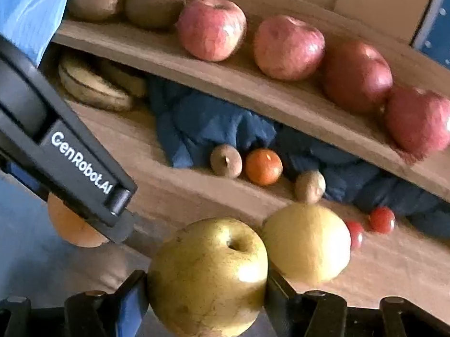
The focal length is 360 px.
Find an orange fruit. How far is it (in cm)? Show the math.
Location: (264, 167)
Endpoints: (245, 167), (282, 167)
Size in the image = 282 - 245 = 37 px
Real size ~ 3.3 cm
Distance = focal length * real size / size in the image = 360 * 3.3 / 37 = 32.1 cm
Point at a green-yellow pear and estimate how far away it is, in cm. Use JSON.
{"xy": [208, 273], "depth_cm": 11.7}
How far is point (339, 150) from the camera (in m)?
0.301
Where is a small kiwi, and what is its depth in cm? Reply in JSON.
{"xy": [152, 5], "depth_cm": 32.2}
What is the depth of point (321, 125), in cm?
28.8
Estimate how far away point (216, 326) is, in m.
0.118
